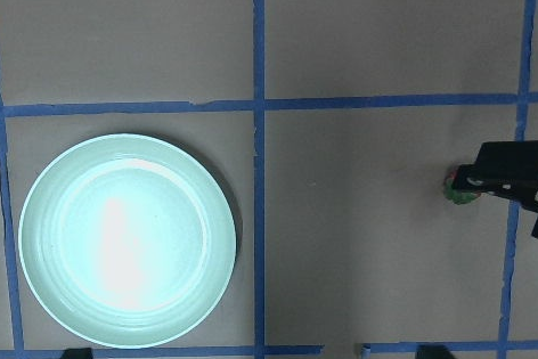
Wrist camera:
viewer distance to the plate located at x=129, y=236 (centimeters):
50
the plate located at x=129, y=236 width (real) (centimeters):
20
